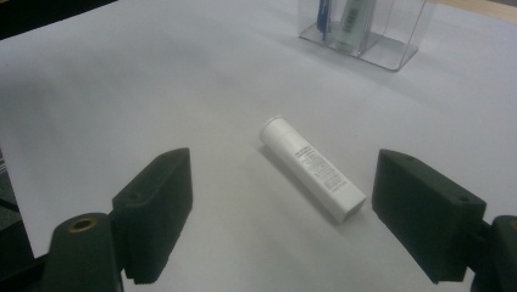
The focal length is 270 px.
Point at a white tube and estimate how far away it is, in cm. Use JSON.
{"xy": [339, 196], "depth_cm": 16.4}
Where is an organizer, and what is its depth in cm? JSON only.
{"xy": [372, 29], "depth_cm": 25.2}
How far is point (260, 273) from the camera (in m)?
0.16
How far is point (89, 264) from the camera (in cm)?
5.1
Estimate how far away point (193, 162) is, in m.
0.22
